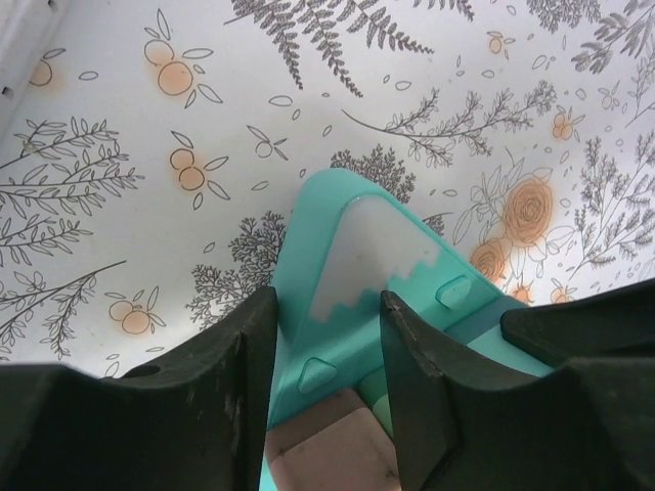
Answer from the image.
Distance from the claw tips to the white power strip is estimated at 122 millimeters.
